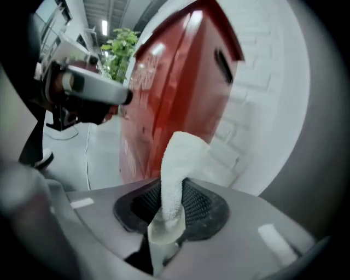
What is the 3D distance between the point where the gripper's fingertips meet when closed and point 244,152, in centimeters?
21.0

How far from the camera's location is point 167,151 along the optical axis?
0.11 meters

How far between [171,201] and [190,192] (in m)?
0.03

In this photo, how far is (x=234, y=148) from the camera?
7.85 inches

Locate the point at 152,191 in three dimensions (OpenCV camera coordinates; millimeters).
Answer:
(-23, 59, 79)

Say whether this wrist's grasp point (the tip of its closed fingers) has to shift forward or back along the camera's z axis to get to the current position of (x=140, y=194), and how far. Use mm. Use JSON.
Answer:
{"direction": "back", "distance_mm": 47}

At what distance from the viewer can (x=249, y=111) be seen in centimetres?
18.9

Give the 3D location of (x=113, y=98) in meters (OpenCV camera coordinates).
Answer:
(-0.071, -0.045, 0.080)

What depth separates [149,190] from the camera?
0.07 meters

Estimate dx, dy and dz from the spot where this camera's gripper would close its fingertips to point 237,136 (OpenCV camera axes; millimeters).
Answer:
(185, -53, 92)

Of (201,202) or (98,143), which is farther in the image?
(98,143)

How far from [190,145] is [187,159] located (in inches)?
0.73

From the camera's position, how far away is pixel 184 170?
0.10 metres

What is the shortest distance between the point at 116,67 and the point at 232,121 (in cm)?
162.9

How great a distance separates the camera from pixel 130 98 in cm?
9.8

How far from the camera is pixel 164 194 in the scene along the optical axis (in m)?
0.09

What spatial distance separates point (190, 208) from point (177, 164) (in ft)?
0.20

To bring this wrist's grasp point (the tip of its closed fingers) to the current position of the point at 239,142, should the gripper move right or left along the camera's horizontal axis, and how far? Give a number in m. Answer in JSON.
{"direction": "right", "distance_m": 0.186}

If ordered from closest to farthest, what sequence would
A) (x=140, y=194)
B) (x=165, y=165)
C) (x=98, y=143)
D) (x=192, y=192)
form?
(x=140, y=194), (x=192, y=192), (x=165, y=165), (x=98, y=143)

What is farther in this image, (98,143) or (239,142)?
(98,143)

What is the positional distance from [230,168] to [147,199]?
0.740ft

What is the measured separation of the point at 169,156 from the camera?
0.10 meters

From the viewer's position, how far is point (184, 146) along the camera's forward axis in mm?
107

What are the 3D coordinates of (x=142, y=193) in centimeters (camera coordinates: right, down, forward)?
(-2.8, 5.0, 6.2)

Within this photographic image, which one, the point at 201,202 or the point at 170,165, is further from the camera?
the point at 170,165

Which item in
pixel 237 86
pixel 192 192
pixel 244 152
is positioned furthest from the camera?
pixel 237 86

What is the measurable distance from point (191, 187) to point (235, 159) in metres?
0.19
